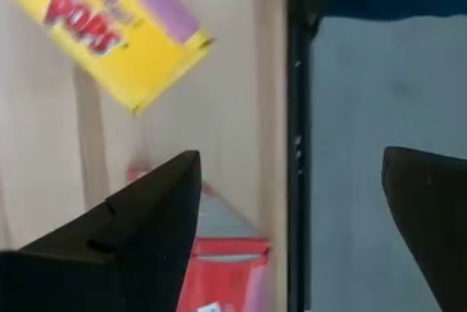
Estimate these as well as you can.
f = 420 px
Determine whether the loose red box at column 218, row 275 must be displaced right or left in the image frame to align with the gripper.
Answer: right
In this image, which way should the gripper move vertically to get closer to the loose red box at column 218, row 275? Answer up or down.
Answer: down
